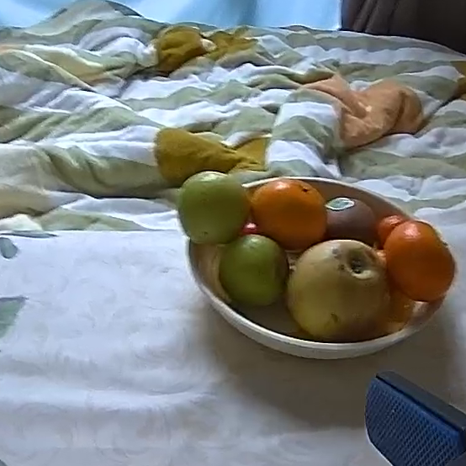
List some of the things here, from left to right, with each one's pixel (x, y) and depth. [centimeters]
- green apple: [213, 207]; 43.0 cm
- green apple: [253, 269]; 41.6 cm
- white fruit bowl: [272, 327]; 41.8 cm
- orange fruit: [293, 213]; 43.1 cm
- orange fruit: [397, 309]; 40.1 cm
- orange fruit: [420, 265]; 38.6 cm

